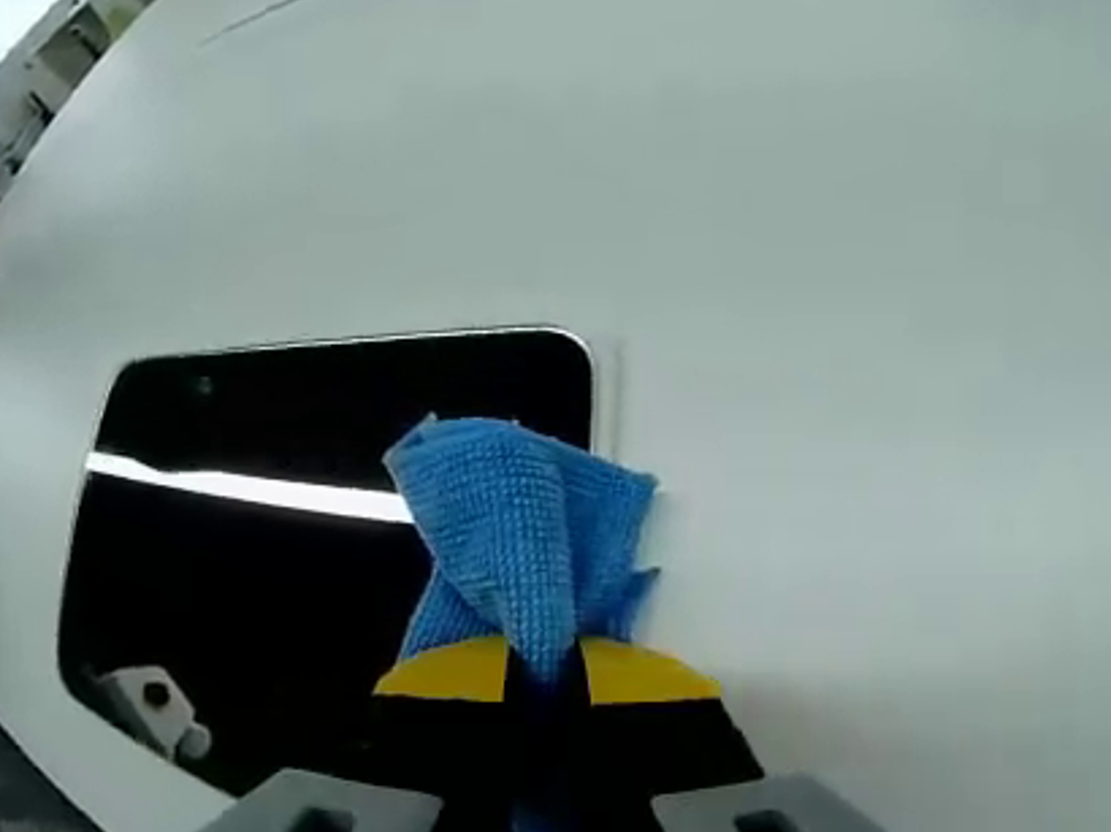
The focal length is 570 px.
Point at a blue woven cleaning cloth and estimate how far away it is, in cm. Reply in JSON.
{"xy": [527, 524], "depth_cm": 10.3}
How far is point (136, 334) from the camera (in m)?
0.24
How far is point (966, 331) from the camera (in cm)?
13.3
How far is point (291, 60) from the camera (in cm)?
32.2
